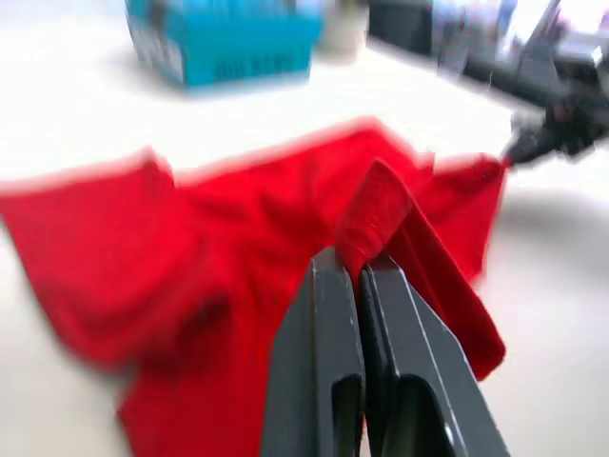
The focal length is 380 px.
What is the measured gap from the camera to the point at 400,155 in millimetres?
403

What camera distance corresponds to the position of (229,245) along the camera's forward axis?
0.815ft

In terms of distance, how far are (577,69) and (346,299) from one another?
1.179 feet

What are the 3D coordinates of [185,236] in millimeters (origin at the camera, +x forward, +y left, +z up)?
(250, 80, -6)

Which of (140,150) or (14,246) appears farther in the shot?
(140,150)

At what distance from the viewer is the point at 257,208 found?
28.4 cm

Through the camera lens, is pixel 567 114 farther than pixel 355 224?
Yes

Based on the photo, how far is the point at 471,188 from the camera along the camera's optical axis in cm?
28.8

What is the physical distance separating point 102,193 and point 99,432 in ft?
0.561

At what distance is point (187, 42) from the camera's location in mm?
413

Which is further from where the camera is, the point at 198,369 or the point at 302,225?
the point at 302,225

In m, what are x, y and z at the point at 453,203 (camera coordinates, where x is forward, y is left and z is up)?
(0.279, -0.112, 0.018)

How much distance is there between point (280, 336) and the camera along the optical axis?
65mm

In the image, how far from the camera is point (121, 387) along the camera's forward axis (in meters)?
0.182

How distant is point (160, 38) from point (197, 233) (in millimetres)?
309

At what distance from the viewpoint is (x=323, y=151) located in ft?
1.250

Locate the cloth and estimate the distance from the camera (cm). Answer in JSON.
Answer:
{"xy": [381, 210], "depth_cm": 8.5}

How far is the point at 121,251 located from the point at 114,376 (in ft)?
0.261
